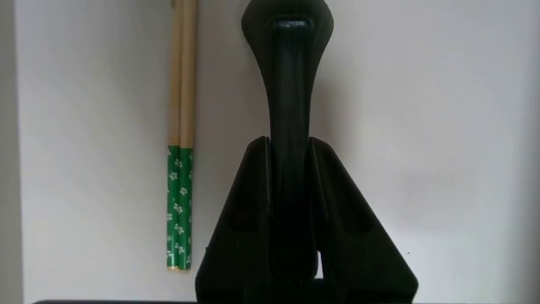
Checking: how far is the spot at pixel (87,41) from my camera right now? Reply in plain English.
The camera's distance to the spot at pixel (87,41) comes out to 14.9 cm.

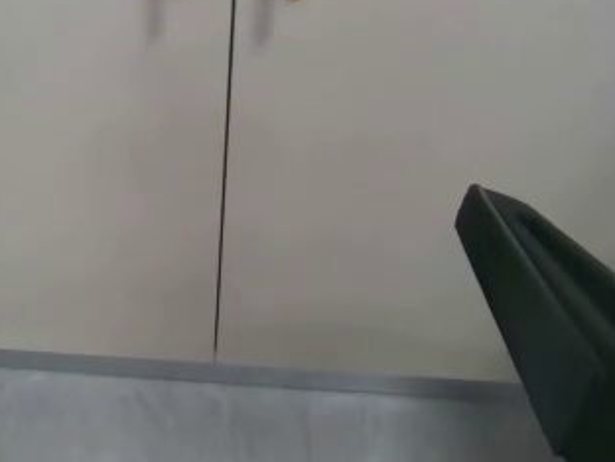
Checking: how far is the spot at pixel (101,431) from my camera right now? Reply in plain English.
The camera's distance to the spot at pixel (101,431) comes out to 80.7 cm.

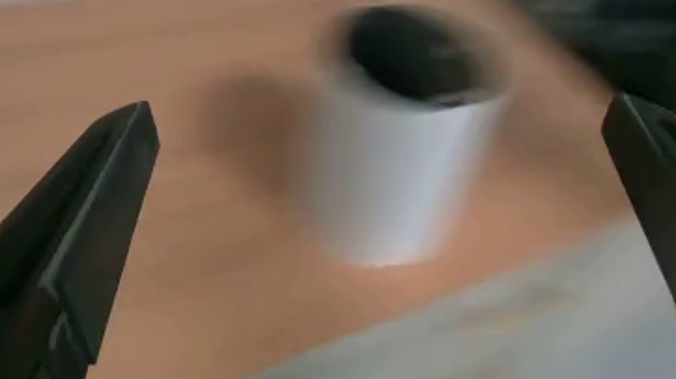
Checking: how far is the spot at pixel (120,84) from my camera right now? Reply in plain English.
The camera's distance to the spot at pixel (120,84) comes out to 67.6 cm.

